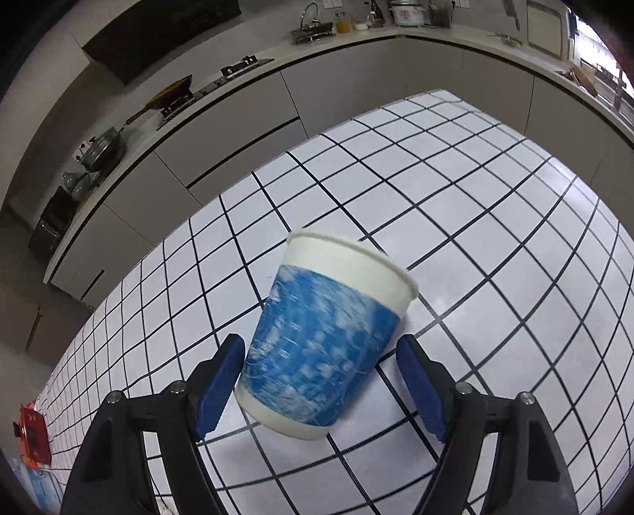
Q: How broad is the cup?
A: 2.3 inches
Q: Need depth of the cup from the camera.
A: 3.8 inches
